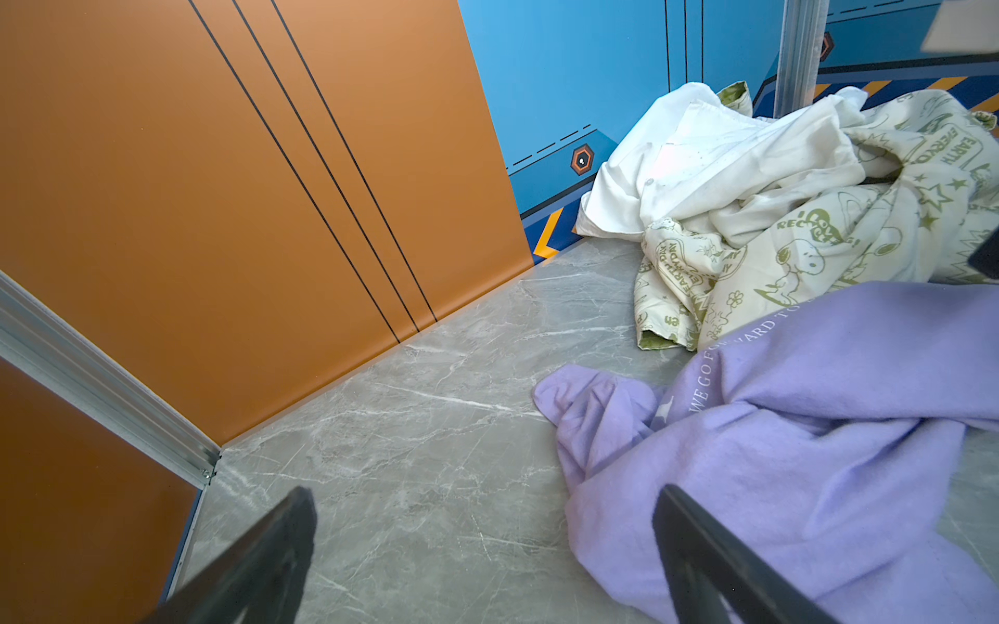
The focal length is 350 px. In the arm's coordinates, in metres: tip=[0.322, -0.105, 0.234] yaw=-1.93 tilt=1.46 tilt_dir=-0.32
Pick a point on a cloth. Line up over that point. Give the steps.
Cloth: pixel (806, 425)
Spot straight below the gripper: below the picture
Error right in the picture ≈ 0.171 m
Error up in the picture ≈ 0.100 m
Picture right, in the arm's axes = (cos(yaw), sin(yaw)) = (cos(-1.93), sin(-1.93)) = (-0.352, -0.936)
Picture up, in the arm's axes = (-sin(yaw), cos(yaw)) = (0.936, -0.352)
Move = error right * picture right + error up * picture up = 0.171 * (-0.352, -0.936) + 0.100 * (0.936, -0.352) = (0.033, -0.195) m
New position = tip + move = (0.322, -0.105) + (0.033, -0.195) = (0.355, -0.300) m
Distance to move = sqrt(0.033^2 + (-0.195)^2) = 0.198 m
Lined up before the move (within 0.02 m)? 0.198 >= 0.02, so no
